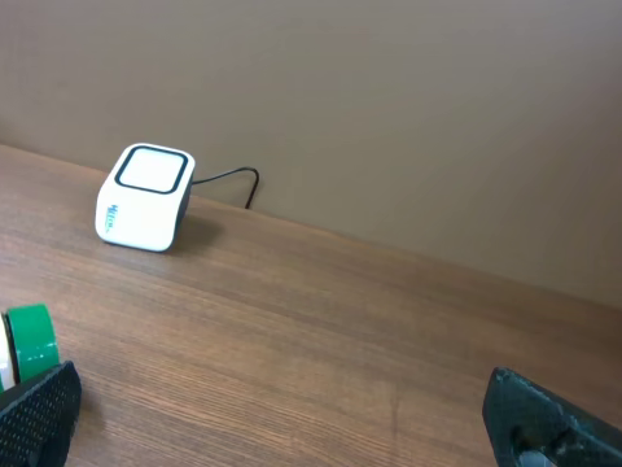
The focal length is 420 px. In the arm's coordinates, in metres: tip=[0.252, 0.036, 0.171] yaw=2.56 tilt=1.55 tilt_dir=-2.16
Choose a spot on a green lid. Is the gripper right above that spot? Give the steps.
Green lid: pixel (29, 318)
Spot straight below the gripper: below the image
Offset right in the image ≈ -0.134 m
Offset up in the image ≈ 0.136 m
Image right, in the arm's axes = (cos(yaw), sin(yaw)) = (cos(2.56), sin(2.56)) = (-0.836, 0.549)
Image up, in the arm's axes = (-sin(yaw), cos(yaw)) = (-0.549, -0.836)
Move = offset right · image right + offset up · image up = -0.134 · (-0.836, 0.549) + 0.136 · (-0.549, -0.836) = (0.037, -0.187) m
Goal = tip + move = (0.252, 0.036) + (0.037, -0.187) = (0.289, -0.151) m
Distance to move = √(0.037² + (-0.187)²) = 0.191 m
Lined up (within 0.02 m)? 0.191 ≥ 0.02, so no
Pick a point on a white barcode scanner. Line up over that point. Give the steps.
White barcode scanner: pixel (147, 187)
Spot straight below the gripper: below the image
Offset right in the image ≈ -0.131 m
Offset up in the image ≈ 0.376 m
Image right, in the arm's axes = (cos(yaw), sin(yaw)) = (cos(2.56), sin(2.56)) = (-0.836, 0.549)
Image up, in the arm's axes = (-sin(yaw), cos(yaw)) = (-0.549, -0.836)
Move = offset right · image right + offset up · image up = -0.131 · (-0.836, 0.549) + 0.376 · (-0.549, -0.836) = (-0.097, -0.386) m
Goal = tip + move = (0.252, 0.036) + (-0.097, -0.386) = (0.155, -0.350) m
Distance to move = √((-0.097)² + (-0.386)²) = 0.398 m
Lined up before the move (within 0.02 m)? 0.398 ≥ 0.02, so no
